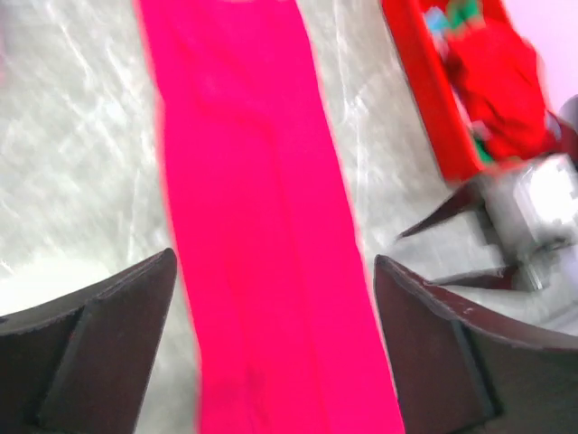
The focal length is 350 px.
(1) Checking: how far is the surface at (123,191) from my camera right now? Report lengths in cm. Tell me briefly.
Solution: Estimated at 37.4 cm.
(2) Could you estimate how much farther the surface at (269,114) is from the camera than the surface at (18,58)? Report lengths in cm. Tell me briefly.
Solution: About 10.8 cm.
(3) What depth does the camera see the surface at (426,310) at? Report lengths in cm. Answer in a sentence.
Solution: That's 9.1 cm.
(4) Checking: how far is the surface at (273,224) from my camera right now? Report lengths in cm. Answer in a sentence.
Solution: It's about 43.3 cm away.
